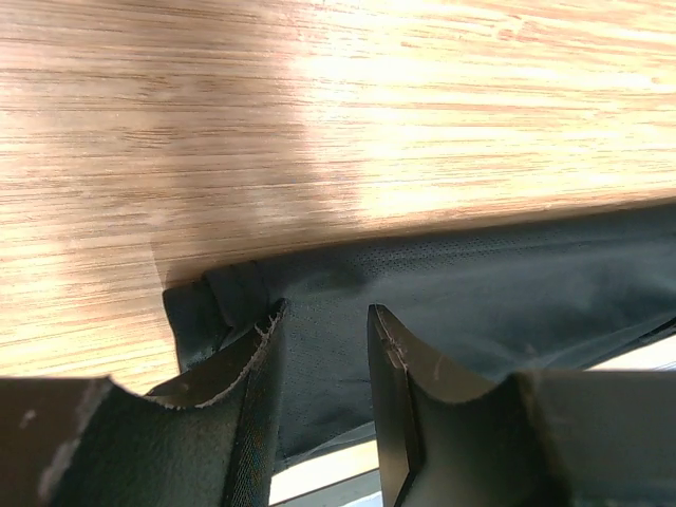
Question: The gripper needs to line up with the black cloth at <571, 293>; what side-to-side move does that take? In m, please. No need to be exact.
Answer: Approximately 0.13 m to the right.

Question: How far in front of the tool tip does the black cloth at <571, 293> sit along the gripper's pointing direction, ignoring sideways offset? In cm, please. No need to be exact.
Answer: About 4 cm along the axis.

